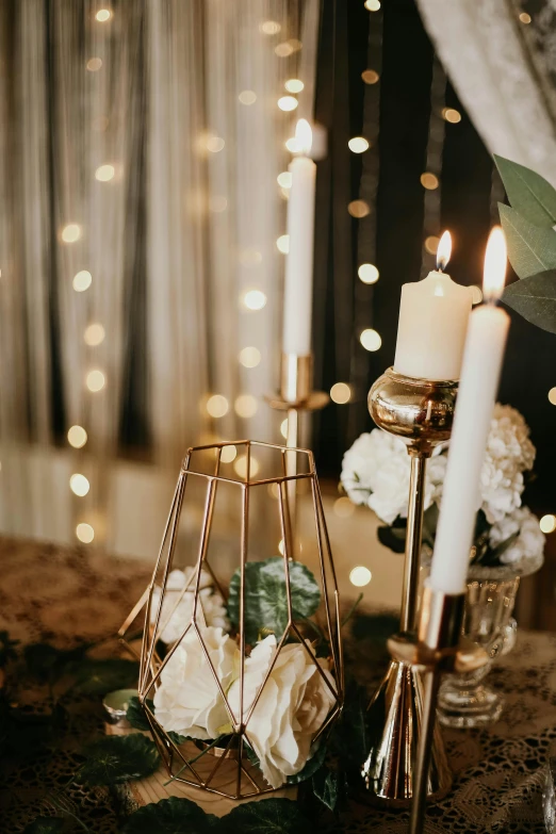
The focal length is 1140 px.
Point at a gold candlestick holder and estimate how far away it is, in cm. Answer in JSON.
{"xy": [403, 675], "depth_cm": 81.3}
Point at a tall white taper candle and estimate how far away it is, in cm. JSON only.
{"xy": [471, 428], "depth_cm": 63.0}
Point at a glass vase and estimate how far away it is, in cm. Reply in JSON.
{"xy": [487, 634], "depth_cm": 90.6}
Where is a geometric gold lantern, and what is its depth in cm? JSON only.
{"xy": [250, 628], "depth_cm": 81.6}
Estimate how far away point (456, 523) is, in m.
0.637
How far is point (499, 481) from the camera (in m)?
0.885
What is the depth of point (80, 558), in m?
1.165
